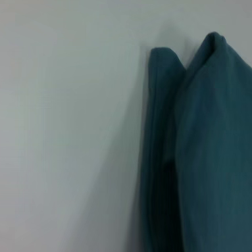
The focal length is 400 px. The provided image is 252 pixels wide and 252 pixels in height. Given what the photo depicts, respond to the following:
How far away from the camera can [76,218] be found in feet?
0.72

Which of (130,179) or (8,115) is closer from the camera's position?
(8,115)

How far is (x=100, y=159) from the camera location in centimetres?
24.5

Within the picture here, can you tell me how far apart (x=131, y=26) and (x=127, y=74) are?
5.0 centimetres

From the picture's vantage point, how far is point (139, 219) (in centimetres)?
24.6

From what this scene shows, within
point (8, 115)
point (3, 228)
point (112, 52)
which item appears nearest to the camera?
point (3, 228)

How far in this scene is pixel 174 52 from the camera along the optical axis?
13.59 inches

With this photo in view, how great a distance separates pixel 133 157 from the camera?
0.26 m

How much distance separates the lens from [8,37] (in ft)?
0.76

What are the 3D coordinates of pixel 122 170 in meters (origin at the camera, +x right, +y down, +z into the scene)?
(-0.002, 0.028, 0.254)

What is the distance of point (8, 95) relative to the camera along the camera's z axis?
21.9 centimetres

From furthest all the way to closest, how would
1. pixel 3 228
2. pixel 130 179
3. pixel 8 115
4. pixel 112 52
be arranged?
pixel 112 52
pixel 130 179
pixel 8 115
pixel 3 228

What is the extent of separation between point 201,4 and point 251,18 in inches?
3.83

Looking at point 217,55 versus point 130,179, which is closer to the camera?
point 130,179

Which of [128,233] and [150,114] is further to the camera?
[150,114]

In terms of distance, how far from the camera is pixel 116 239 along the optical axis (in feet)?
0.75

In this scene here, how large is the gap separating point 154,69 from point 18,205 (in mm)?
163

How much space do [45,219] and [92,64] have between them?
0.374 feet

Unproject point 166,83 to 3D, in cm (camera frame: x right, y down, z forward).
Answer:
(3.2, -3.4, 32.0)

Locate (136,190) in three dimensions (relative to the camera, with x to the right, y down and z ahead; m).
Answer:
(0.007, 0.041, 0.254)

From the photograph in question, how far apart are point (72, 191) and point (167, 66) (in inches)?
5.90

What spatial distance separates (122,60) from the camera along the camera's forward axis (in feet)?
0.97
